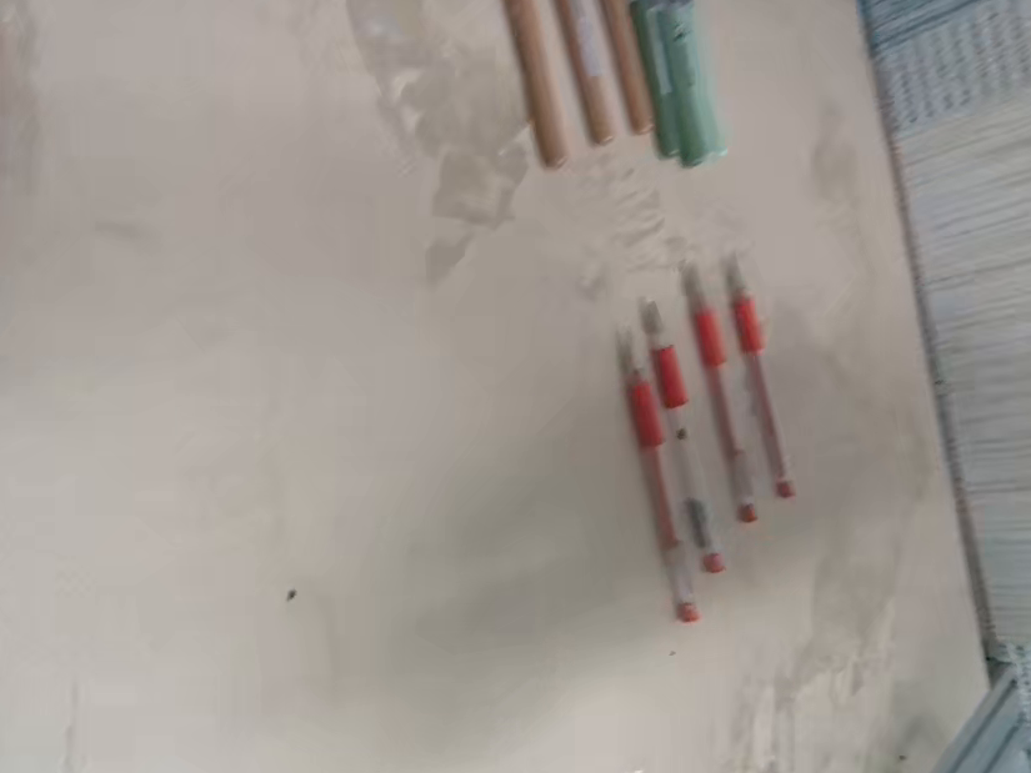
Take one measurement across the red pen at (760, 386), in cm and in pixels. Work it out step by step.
Real span ~ 13.8 cm
Edges: (733, 258), (785, 497)
Apparent span = sqrt((785 - 733)**2 + (497 - 258)**2) = 245 px
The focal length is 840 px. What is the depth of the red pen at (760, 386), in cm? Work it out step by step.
Distance from the camera = focal length * real span / apparent span = 840 * 13.8 / 245 = 47.3 cm
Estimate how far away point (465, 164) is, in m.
0.361
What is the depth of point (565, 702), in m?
0.362
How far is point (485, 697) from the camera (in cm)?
33.1
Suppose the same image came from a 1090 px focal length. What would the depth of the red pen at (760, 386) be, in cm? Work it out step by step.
Distance from the camera = focal length * real span / apparent span = 1090 * 13.8 / 245 = 61.4 cm
